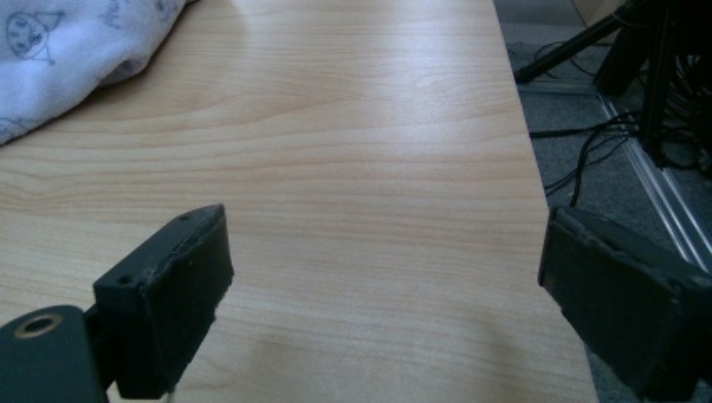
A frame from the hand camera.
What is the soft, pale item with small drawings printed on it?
A cloth
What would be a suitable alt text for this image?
A robot gripper's dark fingers are open above a wood-grain tabletop.
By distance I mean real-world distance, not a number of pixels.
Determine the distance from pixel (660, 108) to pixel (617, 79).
approx. 26.1 cm
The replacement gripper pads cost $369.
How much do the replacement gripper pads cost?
The replacement gripper pads cost $369.
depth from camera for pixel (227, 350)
approx. 11.1 cm
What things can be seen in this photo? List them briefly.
Table, patterned cloth, gripper fingers, cables, carpeted floor
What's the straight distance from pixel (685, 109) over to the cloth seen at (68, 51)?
approx. 157.4 cm
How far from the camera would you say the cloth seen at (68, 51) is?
approx. 17.4 cm
